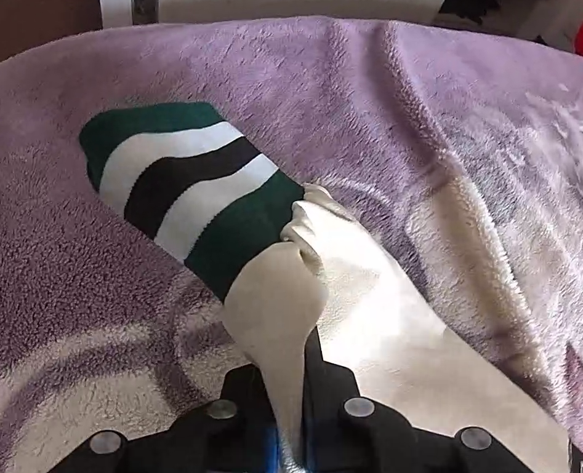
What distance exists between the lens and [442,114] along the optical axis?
325mm

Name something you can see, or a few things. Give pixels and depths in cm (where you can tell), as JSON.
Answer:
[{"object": "cream leather sleeve", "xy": [276, 304]}, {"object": "striped cuff", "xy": [189, 187]}, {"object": "purple fleece blanket", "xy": [36, 248], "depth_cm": 18.3}]

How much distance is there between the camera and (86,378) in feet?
0.533

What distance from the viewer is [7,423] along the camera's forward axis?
13.7 cm

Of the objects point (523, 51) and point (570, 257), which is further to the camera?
point (523, 51)

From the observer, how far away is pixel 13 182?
195 mm

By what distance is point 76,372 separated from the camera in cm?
16.2

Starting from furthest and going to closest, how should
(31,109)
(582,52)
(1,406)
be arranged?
(582,52), (31,109), (1,406)

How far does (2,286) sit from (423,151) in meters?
0.319

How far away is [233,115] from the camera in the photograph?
0.269m

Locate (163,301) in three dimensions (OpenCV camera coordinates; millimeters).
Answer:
(-67, 34, 191)

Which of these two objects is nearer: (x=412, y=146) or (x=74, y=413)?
(x=74, y=413)

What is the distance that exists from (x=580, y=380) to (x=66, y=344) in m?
0.374

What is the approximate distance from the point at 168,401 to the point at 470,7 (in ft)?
5.613

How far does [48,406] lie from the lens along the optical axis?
0.150m

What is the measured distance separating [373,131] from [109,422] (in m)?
0.276

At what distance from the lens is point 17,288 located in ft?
0.558

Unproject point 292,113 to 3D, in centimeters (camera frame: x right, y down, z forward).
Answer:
(0.1, -9.5, 28.5)
